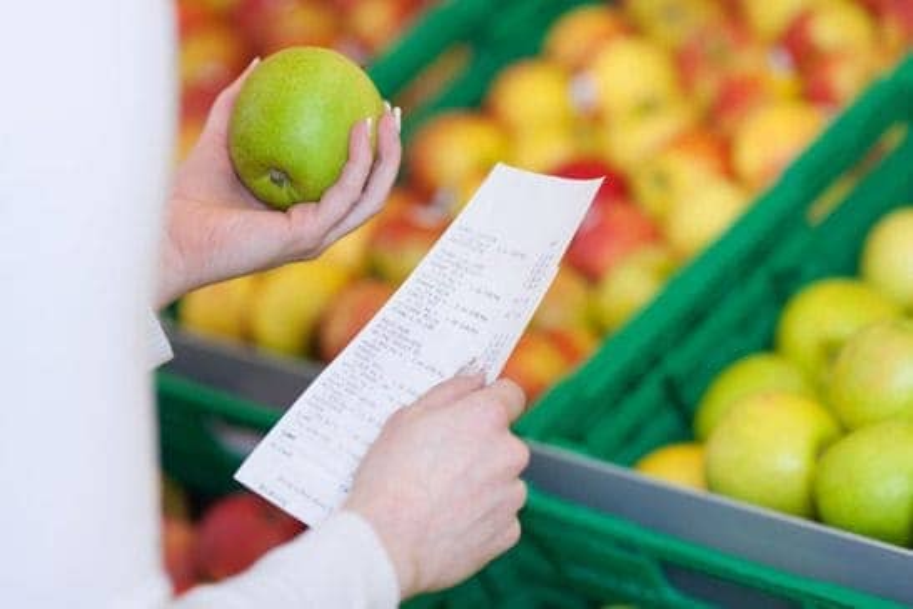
the green plastic crate at column 736, row 289 or the green apple at column 297, row 124 nearer to camera
Answer:
green apple
Quick one: is the green apple at column 297, row 124 under 0.19 feet wide? Yes or no?
Answer:
No
Tell me the distance from the camera to the yellow apple at column 770, row 451. [feet] Round it.
Answer:
5
